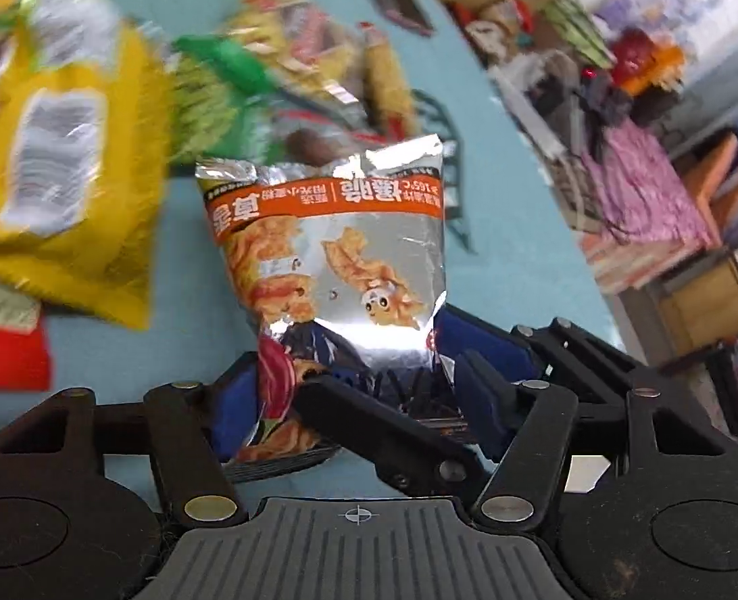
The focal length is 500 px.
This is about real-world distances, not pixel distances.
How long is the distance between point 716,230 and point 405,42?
2.712m

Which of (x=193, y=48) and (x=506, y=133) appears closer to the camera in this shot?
(x=193, y=48)

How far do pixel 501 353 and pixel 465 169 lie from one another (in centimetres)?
24.6

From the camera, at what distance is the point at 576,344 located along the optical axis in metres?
0.203

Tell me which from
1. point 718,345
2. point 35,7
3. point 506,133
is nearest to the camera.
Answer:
point 35,7

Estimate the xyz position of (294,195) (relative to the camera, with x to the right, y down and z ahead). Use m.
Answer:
(-0.023, -0.033, 0.154)

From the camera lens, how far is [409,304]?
0.160 metres

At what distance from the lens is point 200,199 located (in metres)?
0.217

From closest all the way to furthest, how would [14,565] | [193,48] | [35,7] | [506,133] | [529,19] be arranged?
[14,565] < [35,7] < [193,48] < [506,133] < [529,19]

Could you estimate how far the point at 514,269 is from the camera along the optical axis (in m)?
0.375

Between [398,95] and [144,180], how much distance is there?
0.214 metres

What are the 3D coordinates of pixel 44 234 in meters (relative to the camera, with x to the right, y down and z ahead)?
(-0.084, -0.015, 0.110)

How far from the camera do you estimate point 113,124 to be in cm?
13.1

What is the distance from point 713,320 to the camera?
2.208 meters

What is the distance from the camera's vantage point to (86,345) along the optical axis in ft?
0.522

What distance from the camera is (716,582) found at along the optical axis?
43 mm

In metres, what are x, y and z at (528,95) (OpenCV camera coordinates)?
(0.285, -0.356, 0.805)

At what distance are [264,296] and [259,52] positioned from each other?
0.169 meters

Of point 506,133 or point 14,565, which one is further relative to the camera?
point 506,133

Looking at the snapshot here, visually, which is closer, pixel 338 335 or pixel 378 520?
pixel 378 520

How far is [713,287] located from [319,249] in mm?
2755

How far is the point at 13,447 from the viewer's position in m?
0.072

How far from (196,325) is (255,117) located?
9.8cm
